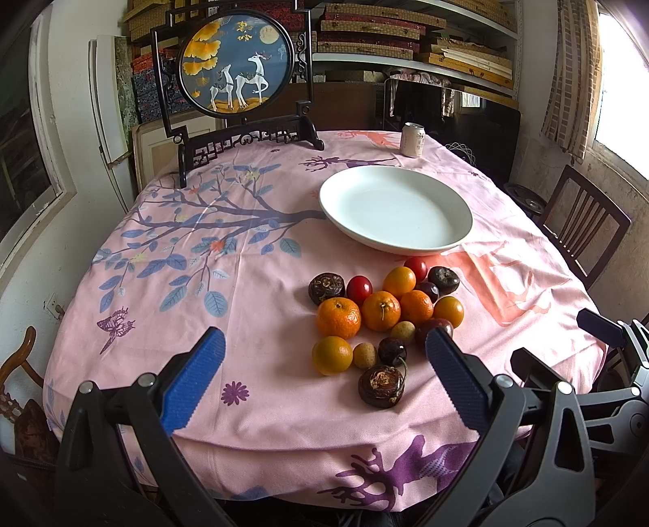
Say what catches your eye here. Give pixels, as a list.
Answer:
- dark water chestnut (381,385)

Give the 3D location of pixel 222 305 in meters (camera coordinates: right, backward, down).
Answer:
(-0.118, -0.267, 0.056)

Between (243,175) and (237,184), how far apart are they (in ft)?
0.121

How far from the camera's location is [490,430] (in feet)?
0.140

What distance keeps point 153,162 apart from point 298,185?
1263 millimetres

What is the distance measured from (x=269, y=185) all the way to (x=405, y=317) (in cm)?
36.4

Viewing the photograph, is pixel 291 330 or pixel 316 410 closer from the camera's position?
pixel 316 410

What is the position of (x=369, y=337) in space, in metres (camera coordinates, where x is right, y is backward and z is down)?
(0.046, -0.240, 0.081)

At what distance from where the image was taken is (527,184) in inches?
47.79

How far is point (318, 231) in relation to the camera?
366 millimetres

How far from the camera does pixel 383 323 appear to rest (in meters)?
0.231

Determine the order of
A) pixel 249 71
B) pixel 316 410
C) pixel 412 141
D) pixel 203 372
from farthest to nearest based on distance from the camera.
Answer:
pixel 412 141 > pixel 249 71 > pixel 316 410 > pixel 203 372

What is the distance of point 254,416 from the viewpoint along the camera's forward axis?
175mm

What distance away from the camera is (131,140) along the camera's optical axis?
3.528 feet

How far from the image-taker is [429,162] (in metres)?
0.573

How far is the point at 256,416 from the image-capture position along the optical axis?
175mm

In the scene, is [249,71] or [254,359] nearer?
[254,359]

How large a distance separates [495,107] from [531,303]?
1464 mm
